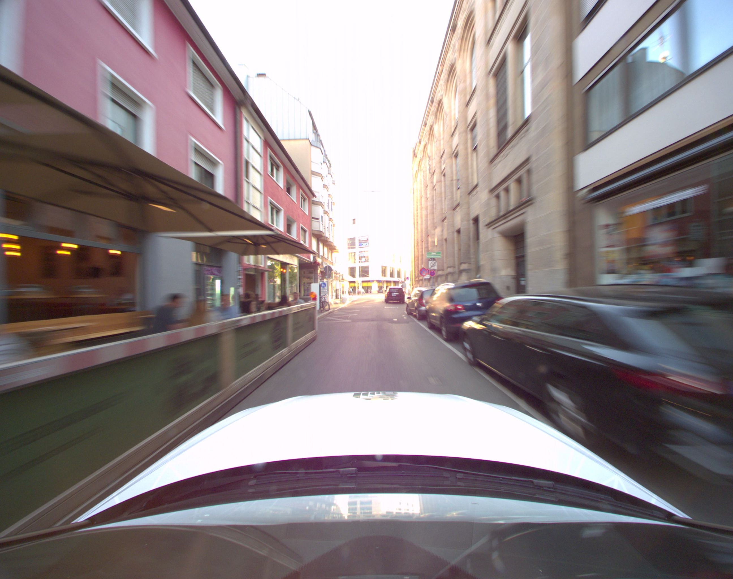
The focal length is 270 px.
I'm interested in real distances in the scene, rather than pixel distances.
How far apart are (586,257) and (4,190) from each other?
35.9 feet

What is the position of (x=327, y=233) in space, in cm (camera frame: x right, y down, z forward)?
(-486, -598, 3026)

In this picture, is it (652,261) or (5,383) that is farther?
(652,261)

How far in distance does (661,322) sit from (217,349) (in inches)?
180

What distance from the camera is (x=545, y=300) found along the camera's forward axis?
3.30 m

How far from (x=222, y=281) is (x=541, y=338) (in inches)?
454

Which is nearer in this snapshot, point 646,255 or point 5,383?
point 5,383

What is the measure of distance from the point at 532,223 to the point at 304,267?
22.6 m

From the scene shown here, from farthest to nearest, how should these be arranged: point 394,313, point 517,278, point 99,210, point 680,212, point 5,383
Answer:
1. point 394,313
2. point 517,278
3. point 680,212
4. point 99,210
5. point 5,383

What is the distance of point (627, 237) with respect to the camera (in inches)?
305

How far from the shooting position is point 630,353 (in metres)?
2.15

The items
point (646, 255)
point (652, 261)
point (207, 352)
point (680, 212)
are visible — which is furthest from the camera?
point (680, 212)

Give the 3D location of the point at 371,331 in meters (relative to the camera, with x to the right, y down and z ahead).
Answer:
(-0.01, 1.55, 9.95)

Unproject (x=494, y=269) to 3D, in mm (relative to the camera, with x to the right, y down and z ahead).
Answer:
(5495, -823, 12256)

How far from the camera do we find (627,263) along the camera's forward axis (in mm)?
7759

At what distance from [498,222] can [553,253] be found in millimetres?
3964

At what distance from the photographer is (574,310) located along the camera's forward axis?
2.84 metres

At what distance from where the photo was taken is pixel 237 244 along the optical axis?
794 cm

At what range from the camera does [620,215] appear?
6885mm

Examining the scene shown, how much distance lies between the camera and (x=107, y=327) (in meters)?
6.34

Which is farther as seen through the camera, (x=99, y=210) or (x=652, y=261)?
(x=652, y=261)

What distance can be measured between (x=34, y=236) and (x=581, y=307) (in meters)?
8.68

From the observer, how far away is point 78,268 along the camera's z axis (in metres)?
8.49
